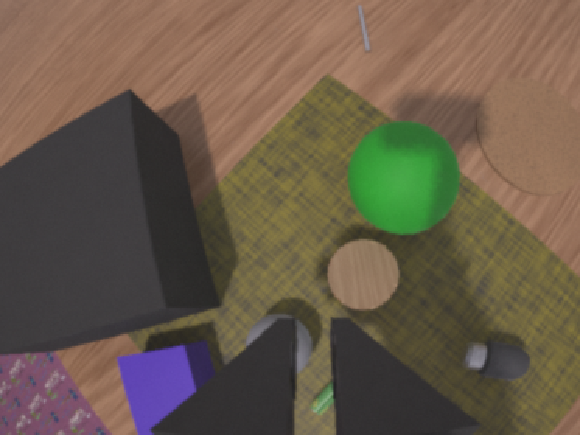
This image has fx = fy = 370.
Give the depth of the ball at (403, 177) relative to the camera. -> Roughly 177mm from the viewpoint.
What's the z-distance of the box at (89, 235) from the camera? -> The depth is 194mm.
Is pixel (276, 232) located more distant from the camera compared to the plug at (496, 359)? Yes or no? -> Yes.
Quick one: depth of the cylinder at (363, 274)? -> 214mm from the camera.
